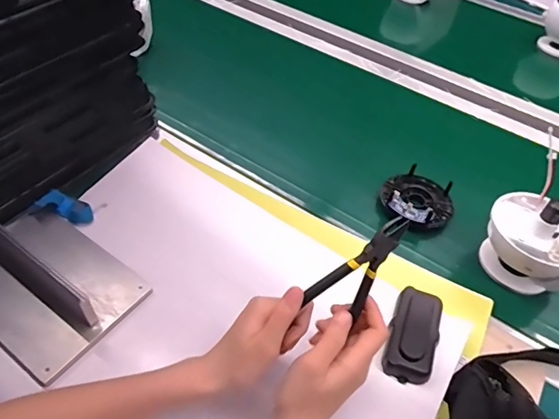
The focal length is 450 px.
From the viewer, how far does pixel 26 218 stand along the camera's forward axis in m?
0.56

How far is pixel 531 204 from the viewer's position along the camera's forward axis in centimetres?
58.0

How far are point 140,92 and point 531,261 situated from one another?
553 millimetres

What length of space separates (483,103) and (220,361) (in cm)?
73.5

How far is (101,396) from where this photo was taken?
1.296 feet

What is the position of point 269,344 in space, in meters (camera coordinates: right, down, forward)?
(-0.008, 0.114, 0.383)

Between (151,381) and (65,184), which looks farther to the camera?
(65,184)

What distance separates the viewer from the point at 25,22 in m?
0.46

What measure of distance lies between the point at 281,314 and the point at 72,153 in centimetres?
38.0

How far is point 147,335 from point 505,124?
2.308ft

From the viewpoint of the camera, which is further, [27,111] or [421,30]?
[421,30]

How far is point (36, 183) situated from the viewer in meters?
0.57

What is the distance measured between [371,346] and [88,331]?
28.9 centimetres

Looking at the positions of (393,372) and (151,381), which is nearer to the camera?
(151,381)

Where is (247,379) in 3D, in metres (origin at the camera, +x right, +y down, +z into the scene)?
(-0.027, 0.145, 0.385)

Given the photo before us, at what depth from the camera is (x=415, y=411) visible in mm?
452

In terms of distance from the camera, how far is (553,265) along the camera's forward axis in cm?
51.8

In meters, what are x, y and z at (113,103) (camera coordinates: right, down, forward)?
(-0.226, -0.144, 0.614)

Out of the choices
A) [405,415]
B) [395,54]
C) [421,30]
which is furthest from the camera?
[421,30]

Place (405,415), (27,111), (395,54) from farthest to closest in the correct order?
(395,54) > (27,111) > (405,415)

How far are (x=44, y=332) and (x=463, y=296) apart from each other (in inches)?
18.57

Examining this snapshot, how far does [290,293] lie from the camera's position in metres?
0.39

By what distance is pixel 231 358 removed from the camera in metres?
0.39
